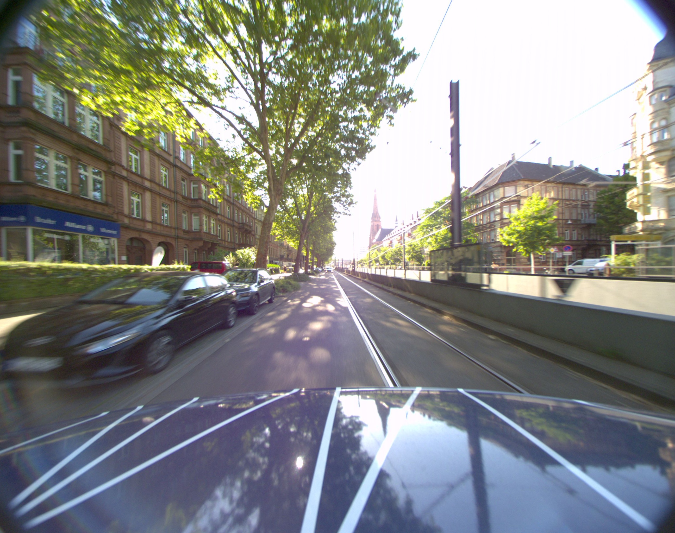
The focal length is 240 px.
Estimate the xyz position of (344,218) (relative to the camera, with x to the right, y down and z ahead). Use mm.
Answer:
(762, -6662, 31058)

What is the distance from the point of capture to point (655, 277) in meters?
8.72

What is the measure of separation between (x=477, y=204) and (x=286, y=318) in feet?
174

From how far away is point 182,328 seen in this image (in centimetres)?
406

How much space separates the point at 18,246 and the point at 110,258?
5.42 m

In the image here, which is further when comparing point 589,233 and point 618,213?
point 589,233

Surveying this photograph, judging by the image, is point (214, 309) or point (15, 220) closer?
point (214, 309)

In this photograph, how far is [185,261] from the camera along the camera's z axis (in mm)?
26828

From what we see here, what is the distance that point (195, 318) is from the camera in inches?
175

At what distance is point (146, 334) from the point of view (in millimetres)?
3314

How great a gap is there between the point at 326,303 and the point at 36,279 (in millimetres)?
10001

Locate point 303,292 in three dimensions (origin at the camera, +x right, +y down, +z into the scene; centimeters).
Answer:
(-229, 152, 1522)

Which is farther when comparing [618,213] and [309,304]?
[618,213]

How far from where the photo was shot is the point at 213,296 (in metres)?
5.52

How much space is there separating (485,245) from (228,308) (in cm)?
5148

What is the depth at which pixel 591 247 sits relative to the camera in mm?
44021

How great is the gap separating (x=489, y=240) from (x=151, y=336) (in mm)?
52660

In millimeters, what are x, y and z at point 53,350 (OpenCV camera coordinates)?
(-3351, 953, 2786)

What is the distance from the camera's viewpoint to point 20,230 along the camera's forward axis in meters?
11.3

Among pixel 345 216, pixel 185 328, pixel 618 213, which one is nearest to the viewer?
pixel 185 328

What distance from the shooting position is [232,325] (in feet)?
20.3

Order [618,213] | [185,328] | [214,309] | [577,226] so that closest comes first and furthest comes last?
[185,328] < [214,309] < [618,213] < [577,226]

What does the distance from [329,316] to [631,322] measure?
11813 mm
